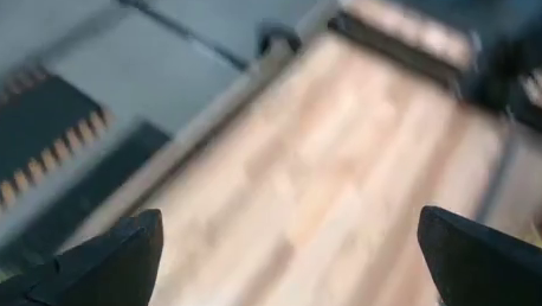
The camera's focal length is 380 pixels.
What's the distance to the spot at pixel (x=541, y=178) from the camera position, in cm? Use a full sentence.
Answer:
The spot at pixel (x=541, y=178) is at a depth of 70.4 centimeters.
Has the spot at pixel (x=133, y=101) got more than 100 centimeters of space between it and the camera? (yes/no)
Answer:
Yes
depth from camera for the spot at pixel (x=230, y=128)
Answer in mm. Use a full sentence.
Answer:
Seen from the camera, the spot at pixel (x=230, y=128) lies at a depth of 695 millimeters.
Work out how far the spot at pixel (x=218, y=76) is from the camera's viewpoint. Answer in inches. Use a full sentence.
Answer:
From the lens, the spot at pixel (x=218, y=76) is about 79.5 inches away.
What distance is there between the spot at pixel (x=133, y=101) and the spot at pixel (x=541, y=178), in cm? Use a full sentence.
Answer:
The spot at pixel (x=133, y=101) and the spot at pixel (x=541, y=178) are 166.5 centimeters apart.
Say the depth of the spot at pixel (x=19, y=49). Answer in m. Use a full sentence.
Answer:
Relative to the camera, the spot at pixel (x=19, y=49) sits at a depth of 1.984 meters.
